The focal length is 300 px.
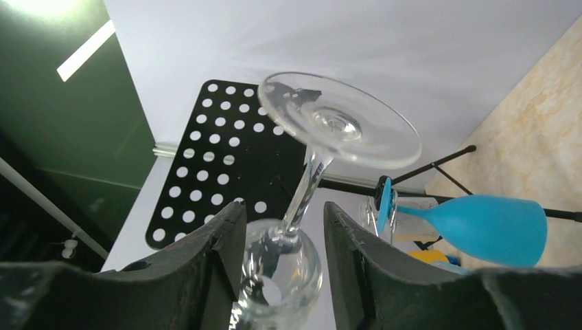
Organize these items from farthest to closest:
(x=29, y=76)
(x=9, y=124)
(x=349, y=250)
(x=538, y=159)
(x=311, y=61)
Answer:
(x=9, y=124)
(x=29, y=76)
(x=311, y=61)
(x=538, y=159)
(x=349, y=250)

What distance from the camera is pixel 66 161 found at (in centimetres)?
151.4

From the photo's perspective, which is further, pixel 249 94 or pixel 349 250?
pixel 249 94

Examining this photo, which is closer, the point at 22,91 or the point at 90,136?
the point at 22,91

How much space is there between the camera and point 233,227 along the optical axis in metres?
0.11

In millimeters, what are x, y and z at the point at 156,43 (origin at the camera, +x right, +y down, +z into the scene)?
(-322, -294, 704)

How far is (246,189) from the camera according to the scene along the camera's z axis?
1.885 feet

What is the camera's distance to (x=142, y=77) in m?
0.79

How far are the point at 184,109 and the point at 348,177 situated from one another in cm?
57.0

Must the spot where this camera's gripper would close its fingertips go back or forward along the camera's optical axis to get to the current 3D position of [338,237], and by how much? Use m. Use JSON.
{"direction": "back", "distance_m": 0.040}

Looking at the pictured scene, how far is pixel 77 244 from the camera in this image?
6.812 ft

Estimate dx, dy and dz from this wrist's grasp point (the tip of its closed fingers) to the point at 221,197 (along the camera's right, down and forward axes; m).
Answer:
(-0.129, 0.038, 0.417)

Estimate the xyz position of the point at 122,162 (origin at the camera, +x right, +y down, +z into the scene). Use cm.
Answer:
(-85.8, -2.2, 149.8)

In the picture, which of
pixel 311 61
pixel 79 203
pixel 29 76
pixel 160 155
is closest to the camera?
pixel 311 61

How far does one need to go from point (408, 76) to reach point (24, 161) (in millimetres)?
1850

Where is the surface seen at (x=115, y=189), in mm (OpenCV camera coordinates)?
(-1014, 130, 1701)

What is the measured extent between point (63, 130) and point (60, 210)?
88.7 centimetres

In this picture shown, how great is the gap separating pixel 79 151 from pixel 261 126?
1.27 metres

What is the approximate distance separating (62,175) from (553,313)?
2.04m

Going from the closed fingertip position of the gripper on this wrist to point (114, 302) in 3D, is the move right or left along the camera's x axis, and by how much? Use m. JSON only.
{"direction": "left", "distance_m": 0.022}

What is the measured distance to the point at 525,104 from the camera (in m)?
0.62

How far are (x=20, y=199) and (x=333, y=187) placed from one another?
6.438 feet

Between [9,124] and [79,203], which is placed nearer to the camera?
[9,124]

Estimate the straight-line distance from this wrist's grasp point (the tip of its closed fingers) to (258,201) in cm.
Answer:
42.1

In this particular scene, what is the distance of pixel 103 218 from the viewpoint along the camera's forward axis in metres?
2.01

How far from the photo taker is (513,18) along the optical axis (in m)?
0.55

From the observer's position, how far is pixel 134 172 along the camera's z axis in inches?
61.56
